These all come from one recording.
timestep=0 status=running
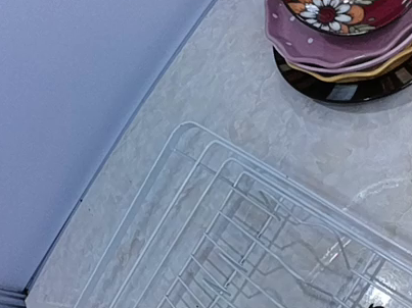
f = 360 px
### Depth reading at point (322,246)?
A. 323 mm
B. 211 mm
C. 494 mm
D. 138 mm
A. 323 mm

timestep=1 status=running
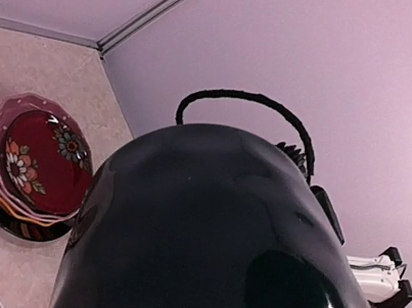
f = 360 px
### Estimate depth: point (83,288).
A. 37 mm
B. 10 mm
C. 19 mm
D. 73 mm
D. 73 mm

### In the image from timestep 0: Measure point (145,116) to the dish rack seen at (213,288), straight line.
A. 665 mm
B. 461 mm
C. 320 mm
C. 320 mm

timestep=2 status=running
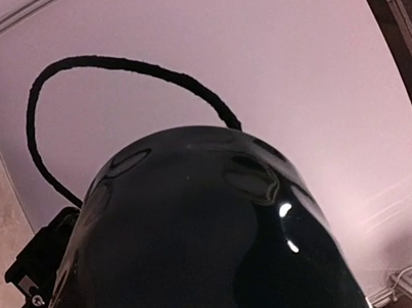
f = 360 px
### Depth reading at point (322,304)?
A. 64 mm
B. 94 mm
A. 64 mm

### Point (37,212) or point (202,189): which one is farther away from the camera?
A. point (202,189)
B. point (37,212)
B. point (37,212)

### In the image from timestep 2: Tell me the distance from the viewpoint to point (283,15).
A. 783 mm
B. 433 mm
A. 783 mm

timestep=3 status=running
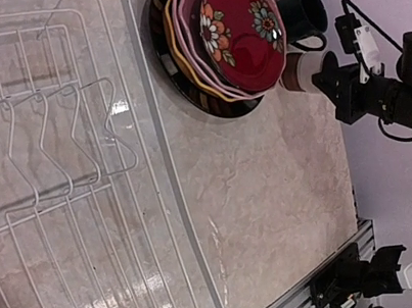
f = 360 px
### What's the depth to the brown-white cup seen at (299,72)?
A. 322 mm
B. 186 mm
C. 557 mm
C. 557 mm

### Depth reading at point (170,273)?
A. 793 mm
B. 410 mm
B. 410 mm

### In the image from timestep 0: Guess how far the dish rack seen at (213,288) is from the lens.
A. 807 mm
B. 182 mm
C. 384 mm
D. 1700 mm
C. 384 mm

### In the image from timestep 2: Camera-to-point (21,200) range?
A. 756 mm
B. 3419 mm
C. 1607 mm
A. 756 mm

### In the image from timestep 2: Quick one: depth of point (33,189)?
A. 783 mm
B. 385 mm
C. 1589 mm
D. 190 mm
A. 783 mm

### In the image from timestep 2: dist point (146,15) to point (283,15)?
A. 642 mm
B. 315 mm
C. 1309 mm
B. 315 mm

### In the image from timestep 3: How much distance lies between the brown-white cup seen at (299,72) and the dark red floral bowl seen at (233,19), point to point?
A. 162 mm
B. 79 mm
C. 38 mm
A. 162 mm

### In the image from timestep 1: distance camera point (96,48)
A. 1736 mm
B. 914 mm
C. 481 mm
B. 914 mm

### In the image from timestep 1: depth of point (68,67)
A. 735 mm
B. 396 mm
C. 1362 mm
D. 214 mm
A. 735 mm

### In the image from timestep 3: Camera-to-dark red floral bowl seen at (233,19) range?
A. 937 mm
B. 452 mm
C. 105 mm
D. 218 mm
B. 452 mm

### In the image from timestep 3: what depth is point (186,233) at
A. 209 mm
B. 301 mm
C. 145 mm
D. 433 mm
D. 433 mm

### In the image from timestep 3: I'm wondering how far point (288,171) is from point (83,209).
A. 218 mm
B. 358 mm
B. 358 mm

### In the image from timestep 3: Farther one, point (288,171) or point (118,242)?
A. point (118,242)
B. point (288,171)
B. point (288,171)

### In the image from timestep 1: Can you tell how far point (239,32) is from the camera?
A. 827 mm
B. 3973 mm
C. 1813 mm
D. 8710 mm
A. 827 mm

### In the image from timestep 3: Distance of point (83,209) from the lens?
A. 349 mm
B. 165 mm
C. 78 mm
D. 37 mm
A. 349 mm

